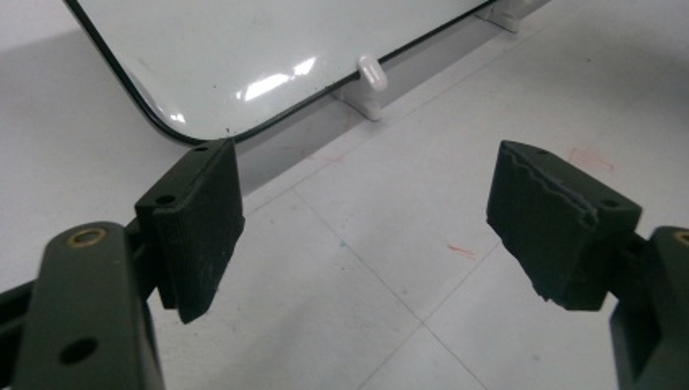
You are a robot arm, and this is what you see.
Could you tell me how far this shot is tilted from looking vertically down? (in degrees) around 36 degrees
